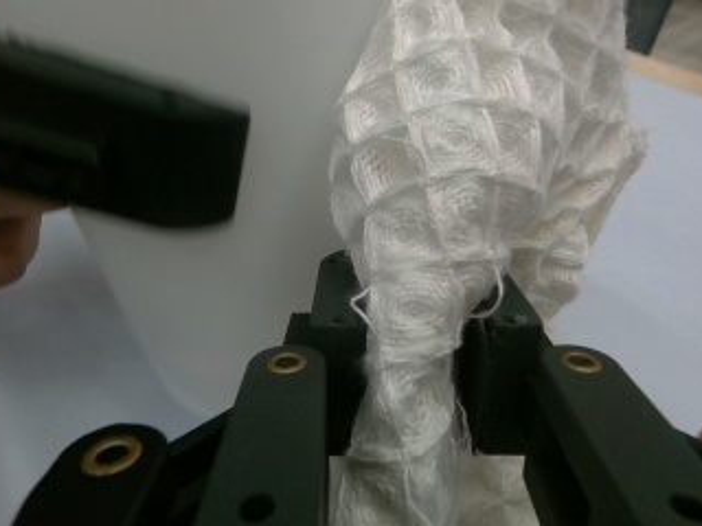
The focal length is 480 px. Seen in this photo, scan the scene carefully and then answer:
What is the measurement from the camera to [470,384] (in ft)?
0.269

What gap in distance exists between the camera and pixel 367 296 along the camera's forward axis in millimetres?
80

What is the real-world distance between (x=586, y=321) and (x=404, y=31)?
166mm

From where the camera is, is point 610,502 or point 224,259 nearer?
point 610,502

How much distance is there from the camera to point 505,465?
91 mm

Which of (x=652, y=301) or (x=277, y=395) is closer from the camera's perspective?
(x=277, y=395)

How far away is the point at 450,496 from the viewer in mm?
77

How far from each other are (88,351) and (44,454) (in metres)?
0.042

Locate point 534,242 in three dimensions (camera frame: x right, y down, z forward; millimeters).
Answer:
(37, -4, 95)

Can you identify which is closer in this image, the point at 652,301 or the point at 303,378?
the point at 303,378

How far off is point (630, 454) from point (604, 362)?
0.066ft

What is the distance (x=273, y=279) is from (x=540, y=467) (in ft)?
0.227

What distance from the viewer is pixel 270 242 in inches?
4.11

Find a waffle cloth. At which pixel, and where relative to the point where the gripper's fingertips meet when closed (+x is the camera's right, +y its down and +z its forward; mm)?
(474, 165), offset (6, -21, -40)

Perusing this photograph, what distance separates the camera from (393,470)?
0.075 metres

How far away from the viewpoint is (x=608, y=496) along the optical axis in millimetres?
51

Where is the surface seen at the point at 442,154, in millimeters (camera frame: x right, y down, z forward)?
(14, -17, 73)

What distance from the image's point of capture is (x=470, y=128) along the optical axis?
0.072 meters
